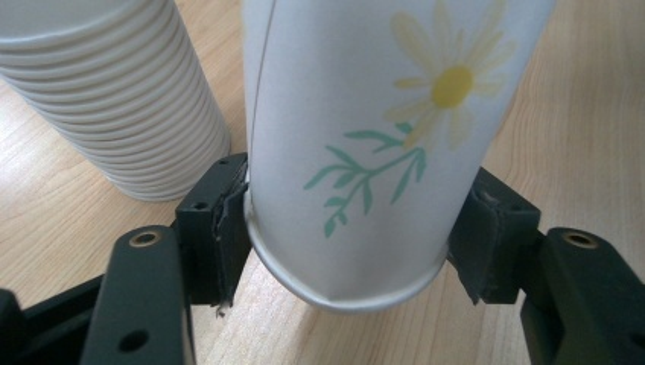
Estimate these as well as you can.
Query: How much is the distance from the daisy-printed paper cup at pixel x=373, y=143 to the spot at x=54, y=291?
Result: 7.2 inches
Query: Give me the depth of the daisy-printed paper cup at pixel x=373, y=143.
Result: Approximately 2.3 inches.
Query: Checking: how far is the spot at x=85, y=93 from the spot at x=501, y=40?
Result: Looks like 5.3 inches.
